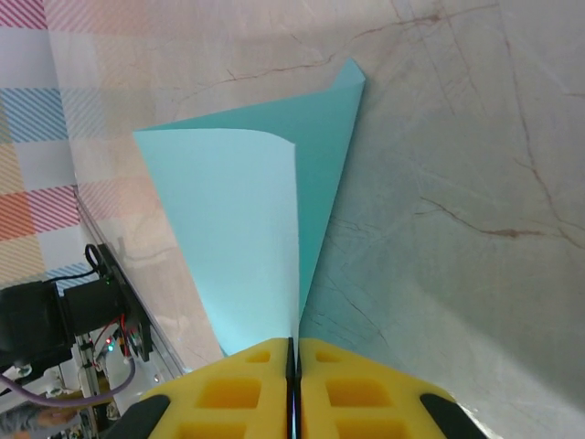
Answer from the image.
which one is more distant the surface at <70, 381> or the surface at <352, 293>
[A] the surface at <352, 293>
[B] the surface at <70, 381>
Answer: B
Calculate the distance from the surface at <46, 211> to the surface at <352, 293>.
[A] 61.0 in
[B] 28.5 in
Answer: B
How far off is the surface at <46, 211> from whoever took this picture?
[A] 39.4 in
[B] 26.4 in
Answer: B
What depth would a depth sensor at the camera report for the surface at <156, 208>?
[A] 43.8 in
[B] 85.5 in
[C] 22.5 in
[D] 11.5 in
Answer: D
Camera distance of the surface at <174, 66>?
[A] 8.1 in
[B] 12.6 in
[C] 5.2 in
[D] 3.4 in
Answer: A
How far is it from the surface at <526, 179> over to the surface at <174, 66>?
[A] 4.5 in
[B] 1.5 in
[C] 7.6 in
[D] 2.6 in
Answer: C
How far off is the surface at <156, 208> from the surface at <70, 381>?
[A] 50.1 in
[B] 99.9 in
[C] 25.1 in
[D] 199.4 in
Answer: A
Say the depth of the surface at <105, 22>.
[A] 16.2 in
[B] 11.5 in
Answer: B
